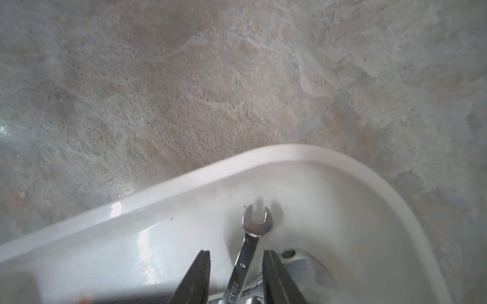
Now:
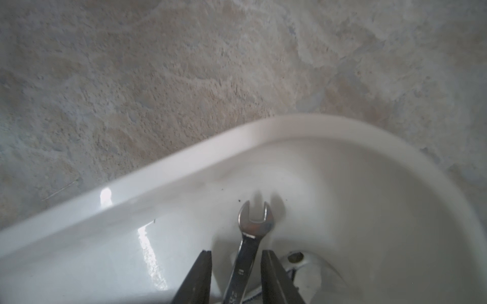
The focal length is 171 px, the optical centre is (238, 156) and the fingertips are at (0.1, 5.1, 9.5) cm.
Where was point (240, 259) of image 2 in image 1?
[242, 254]
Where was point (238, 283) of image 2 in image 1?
[239, 274]
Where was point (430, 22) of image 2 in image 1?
[415, 64]
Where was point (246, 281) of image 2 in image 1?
[246, 273]
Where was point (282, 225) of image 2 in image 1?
[280, 227]
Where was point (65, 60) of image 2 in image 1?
[109, 82]
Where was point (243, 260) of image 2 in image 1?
[244, 255]
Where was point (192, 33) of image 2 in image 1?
[213, 64]
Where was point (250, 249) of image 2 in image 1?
[251, 246]
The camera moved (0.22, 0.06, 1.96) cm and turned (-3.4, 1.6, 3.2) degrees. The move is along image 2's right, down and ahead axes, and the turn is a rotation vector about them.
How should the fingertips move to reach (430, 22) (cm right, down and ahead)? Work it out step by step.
In image 1: (415, 64)
Lens distortion: small
With the camera's turn undone = (415, 64) rotated by (3.4, -1.6, -3.2) degrees = (406, 43)
Disparity in x = 406 - 430 = -24 px
Pixels from centre = 406 - 238 = 168 px
Depth = (focal length · move right - pixels from centre · move ahead) / disparity = (171 · 0.22 - 168 · 1.96) / (-24) = (37.62 - 329.28) / (-24) = -291.66 / (-24) = 12.2 cm
Right of the camera ≈ 13.7 cm
Down from the camera ≈ -9.0 cm
From the fingertips = (right, down, depth) - fingertips = (13.7, -9.0, 12.2) - (0.1, 5.1, 9.5) = (13.6, -14.1, 2.7) cm
Is that point where the fingertips would close? no
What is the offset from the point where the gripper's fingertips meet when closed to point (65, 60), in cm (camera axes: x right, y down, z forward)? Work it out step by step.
In image 1: (109, 82)
Lens distortion: small
With the camera's turn undone = (109, 82) rotated by (3.4, -1.6, -3.2) degrees = (93, 76)
Disparity in x = 93 - 65 = 28 px
Pixels from centre = 93 - 238 = -145 px
Depth = (focal length · move right - pixels from centre · move ahead) / disparity = (171 · 0.22 - (-145) · 1.96) / 28 = (37.62 - (-284.2)) / 28 = 321.82 / 28 = 11.5 cm
Right of the camera ≈ -11.6 cm
Down from the camera ≈ -6.1 cm
From the fingertips = (right, down, depth) - fingertips = (-11.6, -6.1, 11.5) - (0.1, 5.1, 9.5) = (-11.7, -11.2, 2.0) cm
Is that point where the fingertips would close? no
